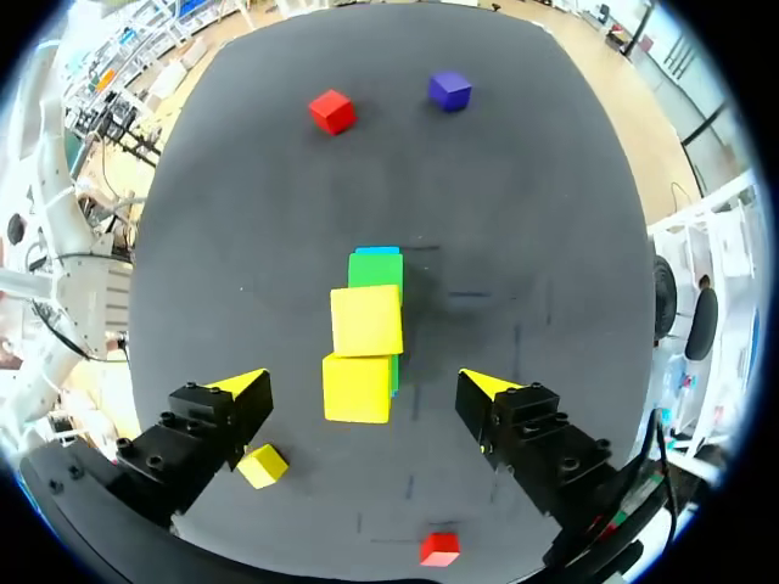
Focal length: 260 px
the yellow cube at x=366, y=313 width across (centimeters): 3
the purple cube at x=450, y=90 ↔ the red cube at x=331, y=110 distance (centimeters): 11
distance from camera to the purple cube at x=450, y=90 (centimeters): 18
